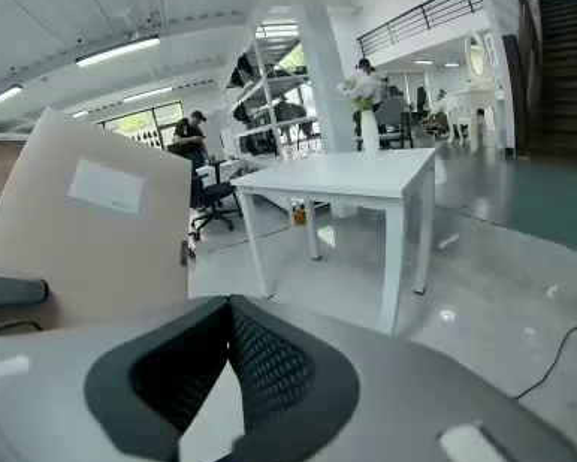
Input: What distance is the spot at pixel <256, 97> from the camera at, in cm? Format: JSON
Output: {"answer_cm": 246.6}
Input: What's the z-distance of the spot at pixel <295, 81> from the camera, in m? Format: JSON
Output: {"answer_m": 2.073}
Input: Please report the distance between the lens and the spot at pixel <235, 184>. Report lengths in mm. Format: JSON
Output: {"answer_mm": 1053}
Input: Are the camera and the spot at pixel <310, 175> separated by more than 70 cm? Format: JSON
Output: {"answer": true}
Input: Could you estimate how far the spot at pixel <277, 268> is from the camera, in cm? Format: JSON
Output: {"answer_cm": 167.2}
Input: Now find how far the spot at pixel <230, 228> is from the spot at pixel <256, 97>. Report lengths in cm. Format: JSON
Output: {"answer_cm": 163.3}
